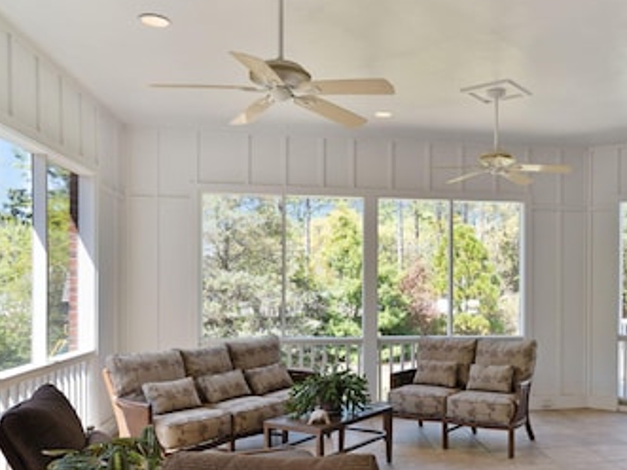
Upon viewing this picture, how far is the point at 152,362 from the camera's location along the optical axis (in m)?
5.20

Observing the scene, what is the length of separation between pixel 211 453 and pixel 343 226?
4831 millimetres

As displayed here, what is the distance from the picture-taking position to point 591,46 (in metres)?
3.96

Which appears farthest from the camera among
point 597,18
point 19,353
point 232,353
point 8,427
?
point 232,353

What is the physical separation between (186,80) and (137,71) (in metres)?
0.36

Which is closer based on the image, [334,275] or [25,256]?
[25,256]

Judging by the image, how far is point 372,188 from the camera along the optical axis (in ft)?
22.2

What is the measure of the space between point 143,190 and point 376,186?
2.40 metres

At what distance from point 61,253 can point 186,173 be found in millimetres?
1687

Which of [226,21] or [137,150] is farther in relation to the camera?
[137,150]

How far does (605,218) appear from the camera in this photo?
668 centimetres

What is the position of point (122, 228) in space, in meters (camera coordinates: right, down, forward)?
(-1.86, -0.04, 6.59)

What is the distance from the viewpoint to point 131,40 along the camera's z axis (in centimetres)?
440

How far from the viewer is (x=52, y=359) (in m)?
5.11

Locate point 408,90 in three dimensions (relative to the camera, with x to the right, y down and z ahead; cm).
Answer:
(80, -118, 511)

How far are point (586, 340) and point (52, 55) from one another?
19.2 feet

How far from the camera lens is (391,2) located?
3.54 m

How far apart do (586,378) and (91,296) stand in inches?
209

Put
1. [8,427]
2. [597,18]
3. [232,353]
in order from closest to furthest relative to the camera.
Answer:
[8,427]
[597,18]
[232,353]

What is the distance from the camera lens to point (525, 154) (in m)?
6.85

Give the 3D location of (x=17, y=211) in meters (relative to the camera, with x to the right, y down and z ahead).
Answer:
(-2.01, -0.14, 4.72)

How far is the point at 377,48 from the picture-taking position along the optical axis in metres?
4.24
